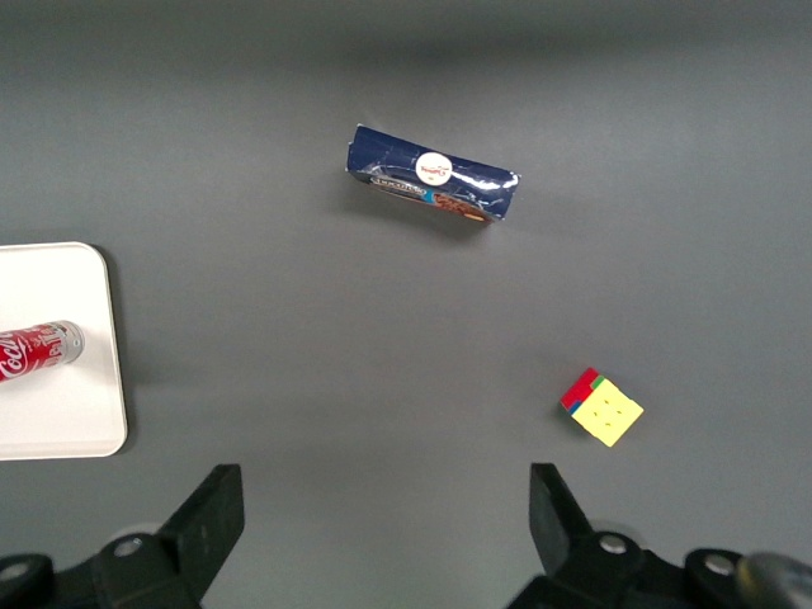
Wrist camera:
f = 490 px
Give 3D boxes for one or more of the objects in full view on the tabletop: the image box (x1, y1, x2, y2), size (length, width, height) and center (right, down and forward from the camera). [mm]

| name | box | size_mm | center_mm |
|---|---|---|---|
| blue snack package | [346, 124, 520, 222] | [150, 45, 128] | [25, -124, 500] |
| yellow puzzle cube | [562, 369, 643, 447] | [65, 56, 56] | [217, 113, 555] |

